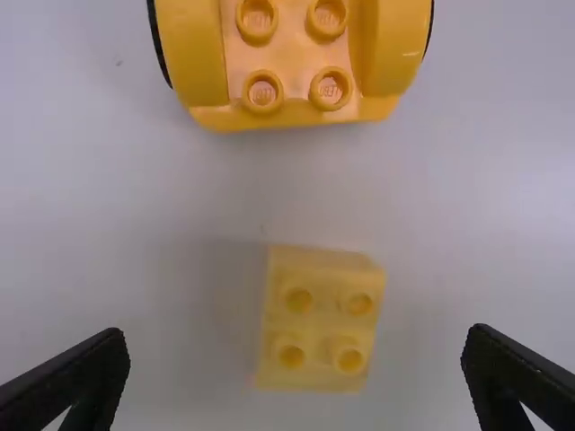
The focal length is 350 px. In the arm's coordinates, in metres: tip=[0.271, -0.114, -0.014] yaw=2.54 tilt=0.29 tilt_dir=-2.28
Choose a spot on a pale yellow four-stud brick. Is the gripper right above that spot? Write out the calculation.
Pale yellow four-stud brick: pixel (319, 321)
Spot straight below the gripper: (296, 345)
Offset right in the image: about 0.007 m
Offset up in the image: about 0.006 m
Image right, in the arm's axes = (cos(yaw), sin(yaw)) = (cos(2.54), sin(2.54)) = (-0.824, 0.566)
Image up, in the arm's axes = (-sin(yaw), cos(yaw)) = (-0.566, -0.824)
Move = offset right * image right + offset up * image up = 0.007 * (-0.824, 0.566) + 0.006 * (-0.566, -0.824) = (-0.009, -0.001) m
New position = tip + move = (0.271, -0.114) + (-0.009, -0.001) = (0.262, -0.115) m
Distance to move = sqrt((-0.009)^2 + (-0.001)^2) = 0.009 m
Lined up (within 0.02 m)? 0.009 < 0.02, so yes
